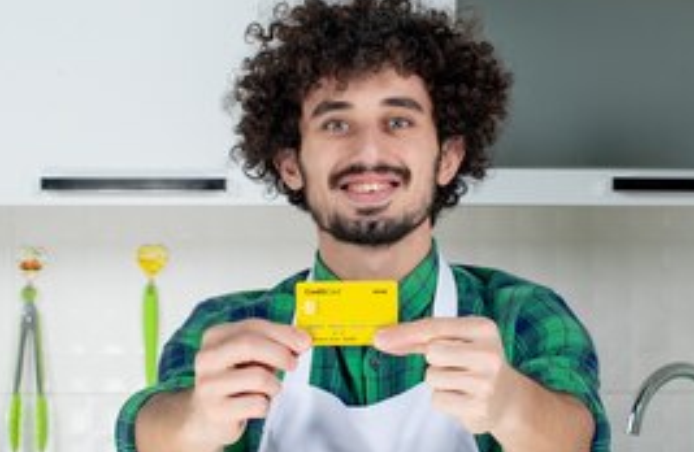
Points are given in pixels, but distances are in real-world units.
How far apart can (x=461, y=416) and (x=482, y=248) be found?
4.15ft

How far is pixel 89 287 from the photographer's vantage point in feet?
10.3

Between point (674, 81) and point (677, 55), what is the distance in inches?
1.4

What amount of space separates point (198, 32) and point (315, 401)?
66 centimetres

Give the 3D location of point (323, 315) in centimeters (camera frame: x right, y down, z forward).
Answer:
(-2, 8, 182)

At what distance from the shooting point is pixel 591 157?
9.20 feet

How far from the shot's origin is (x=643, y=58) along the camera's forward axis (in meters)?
2.82

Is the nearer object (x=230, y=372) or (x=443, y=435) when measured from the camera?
(x=230, y=372)

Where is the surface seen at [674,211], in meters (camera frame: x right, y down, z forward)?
(0.50, -0.02, 3.14)

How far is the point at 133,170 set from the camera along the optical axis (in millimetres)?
2760

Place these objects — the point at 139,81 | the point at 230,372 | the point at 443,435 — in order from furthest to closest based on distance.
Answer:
the point at 139,81, the point at 443,435, the point at 230,372

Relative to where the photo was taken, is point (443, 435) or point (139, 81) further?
point (139, 81)

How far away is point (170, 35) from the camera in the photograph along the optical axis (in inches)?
109

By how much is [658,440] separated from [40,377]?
3.14 feet

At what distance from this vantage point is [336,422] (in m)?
2.31

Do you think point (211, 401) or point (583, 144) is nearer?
point (211, 401)

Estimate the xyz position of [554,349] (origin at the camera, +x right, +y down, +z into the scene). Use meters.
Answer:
(0.23, 0.14, 2.23)

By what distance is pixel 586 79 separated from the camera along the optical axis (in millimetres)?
2814

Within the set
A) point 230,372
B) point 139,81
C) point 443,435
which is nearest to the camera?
point 230,372

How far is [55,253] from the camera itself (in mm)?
3155

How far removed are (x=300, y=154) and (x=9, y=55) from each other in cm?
59

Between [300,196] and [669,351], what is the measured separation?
0.97 m

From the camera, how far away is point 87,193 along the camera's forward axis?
2759 mm
